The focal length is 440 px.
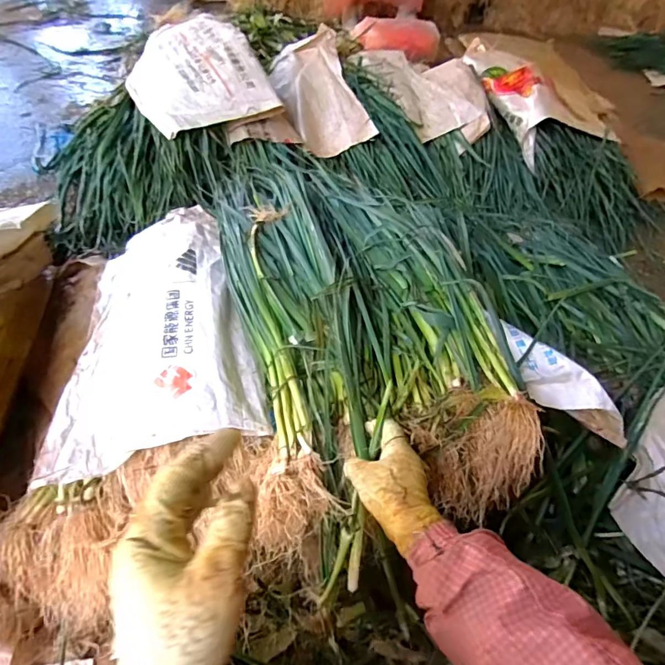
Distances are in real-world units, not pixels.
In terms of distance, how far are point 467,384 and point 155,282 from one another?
0.525 metres

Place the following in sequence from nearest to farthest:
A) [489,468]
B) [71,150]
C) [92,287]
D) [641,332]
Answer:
[489,468] → [92,287] → [641,332] → [71,150]

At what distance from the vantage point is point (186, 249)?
781 mm

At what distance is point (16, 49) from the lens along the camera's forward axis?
1881 mm

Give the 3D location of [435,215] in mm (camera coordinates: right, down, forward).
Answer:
(237, -270, 1011)

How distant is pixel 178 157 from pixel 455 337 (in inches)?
31.43

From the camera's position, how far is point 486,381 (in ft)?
1.944

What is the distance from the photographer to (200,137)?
41.49 inches

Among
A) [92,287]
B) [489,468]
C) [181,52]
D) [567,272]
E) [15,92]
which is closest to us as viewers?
[489,468]

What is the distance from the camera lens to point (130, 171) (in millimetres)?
1083

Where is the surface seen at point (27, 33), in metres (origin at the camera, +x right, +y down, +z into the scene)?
(-1.407, -1.379, 2.026)

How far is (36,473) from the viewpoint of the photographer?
0.506 meters

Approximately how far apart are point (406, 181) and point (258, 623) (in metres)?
1.073

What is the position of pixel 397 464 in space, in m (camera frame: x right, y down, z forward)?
(0.064, 0.129, 0.431)

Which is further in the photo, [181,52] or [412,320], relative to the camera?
[181,52]

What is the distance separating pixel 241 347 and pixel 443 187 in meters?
0.855

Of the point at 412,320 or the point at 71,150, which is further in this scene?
the point at 71,150

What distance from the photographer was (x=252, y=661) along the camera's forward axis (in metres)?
0.604

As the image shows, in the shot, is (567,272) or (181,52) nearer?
(567,272)

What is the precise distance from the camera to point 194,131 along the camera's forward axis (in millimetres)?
1047

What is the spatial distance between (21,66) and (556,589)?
2401 mm

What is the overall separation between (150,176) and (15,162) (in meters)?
0.640

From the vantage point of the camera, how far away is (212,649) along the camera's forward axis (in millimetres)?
205
